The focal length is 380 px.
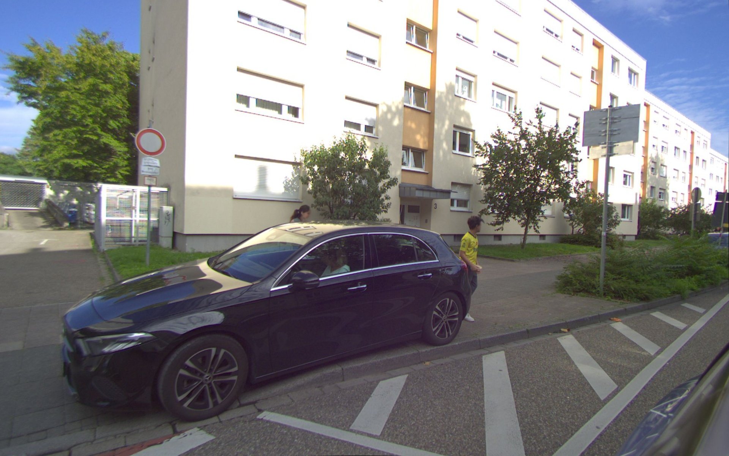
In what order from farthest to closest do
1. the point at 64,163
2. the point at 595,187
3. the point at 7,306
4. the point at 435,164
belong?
the point at 595,187
the point at 64,163
the point at 435,164
the point at 7,306

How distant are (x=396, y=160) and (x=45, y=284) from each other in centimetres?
1253

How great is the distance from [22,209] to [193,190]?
122 feet

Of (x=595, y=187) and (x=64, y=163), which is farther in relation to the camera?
(x=595, y=187)

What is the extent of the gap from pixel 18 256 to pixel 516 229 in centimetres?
2213

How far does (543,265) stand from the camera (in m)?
13.0

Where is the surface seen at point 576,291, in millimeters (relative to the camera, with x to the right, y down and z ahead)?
(4692, 1414, 8160)

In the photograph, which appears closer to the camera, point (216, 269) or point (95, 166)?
point (216, 269)

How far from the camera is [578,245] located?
69.6 ft

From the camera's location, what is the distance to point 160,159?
49.8 feet

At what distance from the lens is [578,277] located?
27.2 feet

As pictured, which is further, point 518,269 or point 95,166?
point 95,166

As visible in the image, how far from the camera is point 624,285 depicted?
7.84 metres

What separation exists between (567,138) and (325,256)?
15.5 metres

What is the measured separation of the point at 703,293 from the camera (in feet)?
29.9

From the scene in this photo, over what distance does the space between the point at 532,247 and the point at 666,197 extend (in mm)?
39468

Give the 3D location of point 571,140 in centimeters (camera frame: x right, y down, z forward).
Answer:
(857, -322, 1524)

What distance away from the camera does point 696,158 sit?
52613 mm

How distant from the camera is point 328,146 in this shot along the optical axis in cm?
1291

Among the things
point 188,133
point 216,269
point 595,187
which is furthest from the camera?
point 595,187

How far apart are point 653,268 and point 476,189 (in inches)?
439

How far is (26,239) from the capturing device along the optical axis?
55.6ft

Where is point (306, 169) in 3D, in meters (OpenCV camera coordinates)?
(-1.94, -1.91, 13.77)
